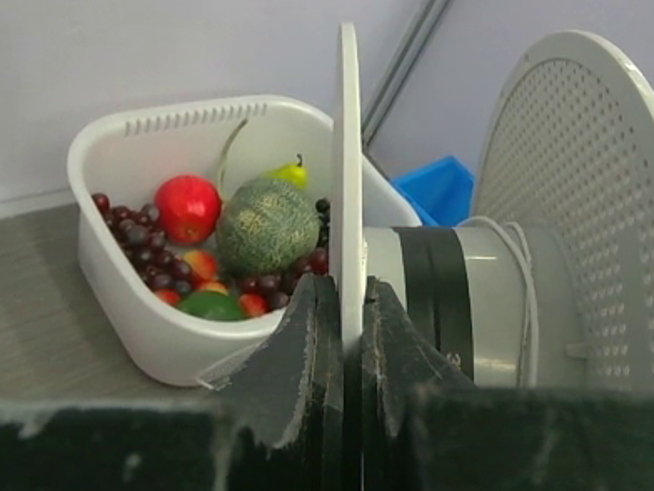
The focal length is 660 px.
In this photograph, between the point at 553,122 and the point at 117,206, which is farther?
the point at 117,206

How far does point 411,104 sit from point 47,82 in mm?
558

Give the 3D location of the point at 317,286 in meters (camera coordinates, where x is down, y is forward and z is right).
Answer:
(0.008, 0.135, -0.002)

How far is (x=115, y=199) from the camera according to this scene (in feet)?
2.393

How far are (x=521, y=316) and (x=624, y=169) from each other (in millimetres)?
46

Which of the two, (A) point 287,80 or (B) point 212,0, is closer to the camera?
(B) point 212,0

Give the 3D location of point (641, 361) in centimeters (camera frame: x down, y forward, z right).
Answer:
(2.4, 13.3, 6.5)

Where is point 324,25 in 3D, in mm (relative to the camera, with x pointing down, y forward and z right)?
(-290, 854, -3)

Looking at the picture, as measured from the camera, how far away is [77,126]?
742mm

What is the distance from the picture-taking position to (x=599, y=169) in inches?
5.89

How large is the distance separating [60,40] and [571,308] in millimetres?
615

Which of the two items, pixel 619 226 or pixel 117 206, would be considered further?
pixel 117 206

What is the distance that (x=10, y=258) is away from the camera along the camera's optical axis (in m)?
0.701

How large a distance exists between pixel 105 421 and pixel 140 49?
73.3 centimetres

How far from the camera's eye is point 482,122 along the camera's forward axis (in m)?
0.944

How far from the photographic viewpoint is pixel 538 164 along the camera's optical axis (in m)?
0.188

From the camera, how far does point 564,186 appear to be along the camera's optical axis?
0.554ft

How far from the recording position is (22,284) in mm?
686

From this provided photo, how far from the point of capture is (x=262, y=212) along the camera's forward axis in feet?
2.337

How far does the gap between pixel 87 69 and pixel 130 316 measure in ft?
0.882

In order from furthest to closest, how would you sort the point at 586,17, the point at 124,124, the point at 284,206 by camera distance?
the point at 586,17
the point at 284,206
the point at 124,124

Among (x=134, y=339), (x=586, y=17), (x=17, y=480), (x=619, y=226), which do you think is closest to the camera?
(x=17, y=480)
